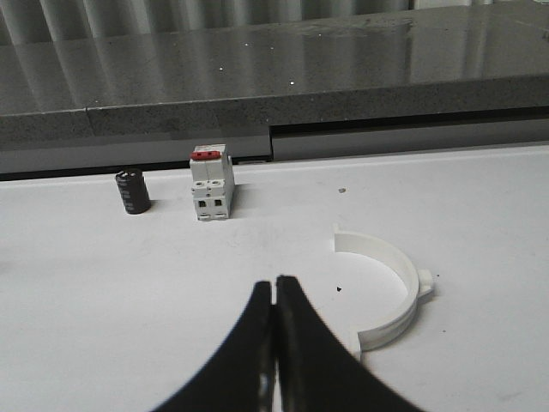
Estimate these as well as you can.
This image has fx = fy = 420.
**Question:** For alignment with the black cylinder at (x=130, y=180), is a rightward move of the end effector required?
**Answer:** nope

**Question:** How far must the arm move sideways so the gripper is aligned with the white breaker at (x=212, y=189)? (in inches)
**Answer:** left 3 in

**Question:** fingertips to the white breaker at (x=212, y=189), forward component along the gripper's pointing direction only? (in inches)
**Answer:** around 13 in

**Question:** Distance from the jaw tips to the black cylinder at (x=130, y=180) along the approach axis? (in inches)
**Answer:** around 14 in

